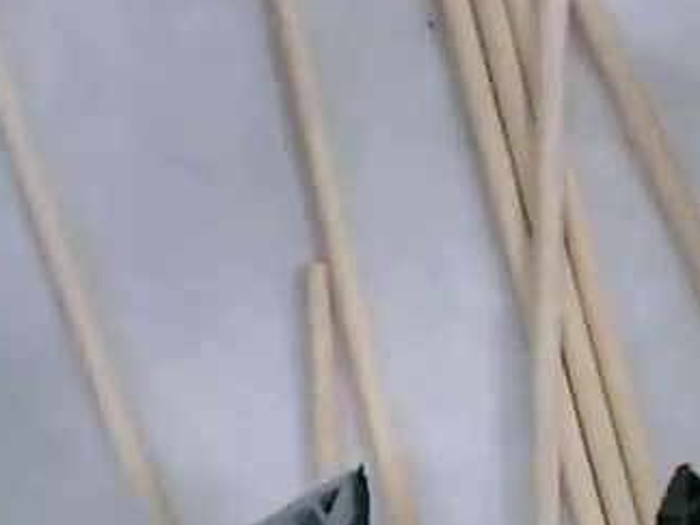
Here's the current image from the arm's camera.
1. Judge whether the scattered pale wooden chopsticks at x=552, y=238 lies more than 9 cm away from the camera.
yes
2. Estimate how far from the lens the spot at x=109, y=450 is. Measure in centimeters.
21.1 cm or so.
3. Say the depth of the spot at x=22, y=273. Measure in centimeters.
Somewhere near 21.4 cm.
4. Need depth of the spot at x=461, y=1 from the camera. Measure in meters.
Close to 0.189 m.
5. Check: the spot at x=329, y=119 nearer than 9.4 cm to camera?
no
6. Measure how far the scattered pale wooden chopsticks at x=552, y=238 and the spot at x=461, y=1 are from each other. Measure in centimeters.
It comes to 4.9 cm.
